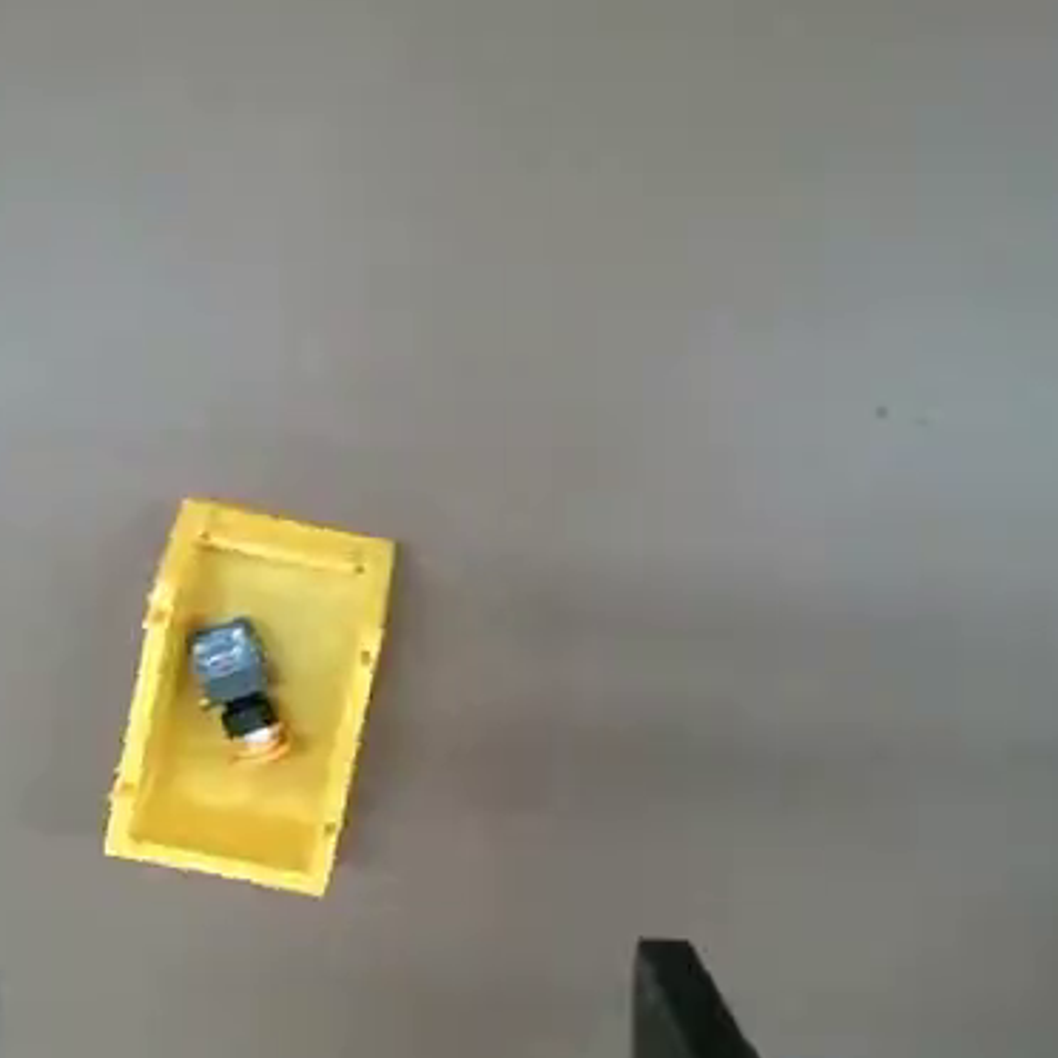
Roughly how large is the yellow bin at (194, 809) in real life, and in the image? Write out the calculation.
Physical size: about 18.5 cm
Edge pixels: (215, 872), (285, 518)
Apparent size = sqrt((285 - 215)^2 + (872 - 518)^2) = 361 px
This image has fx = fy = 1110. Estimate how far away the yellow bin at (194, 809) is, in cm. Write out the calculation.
Distance = focal length * physical size / apparent size = 1110 * 18.5 / 361 = 56.9 cm
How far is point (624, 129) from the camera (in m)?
0.59
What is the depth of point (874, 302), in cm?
61.1
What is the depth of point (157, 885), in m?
0.63
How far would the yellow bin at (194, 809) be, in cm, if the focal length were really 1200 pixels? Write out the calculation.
Distance = focal length * physical size / apparent size = 1200 * 18.5 / 361 = 61.5 cm
